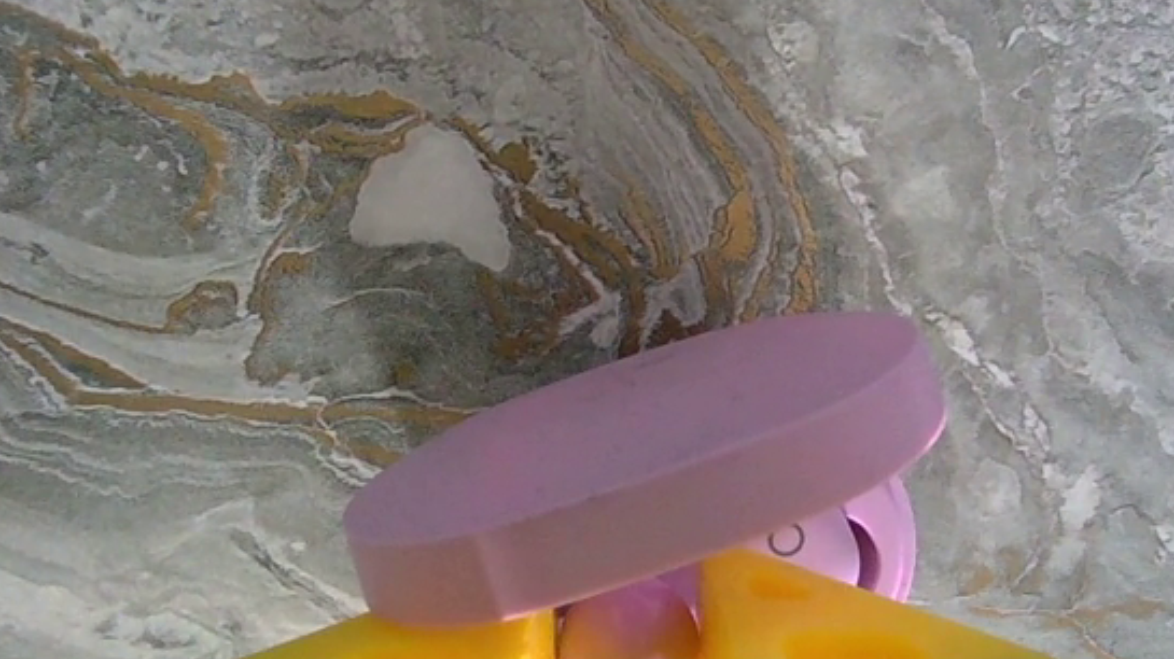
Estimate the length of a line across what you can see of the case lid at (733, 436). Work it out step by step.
Actual size: about 5.5 cm
Edge pixels: (355, 560), (939, 370)
Size in pixels = sqrt((939 - 355)^2 + (560 - 370)^2) = 614 px
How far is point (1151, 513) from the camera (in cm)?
12.7
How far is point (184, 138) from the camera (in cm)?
11.0
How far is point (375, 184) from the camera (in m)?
0.113
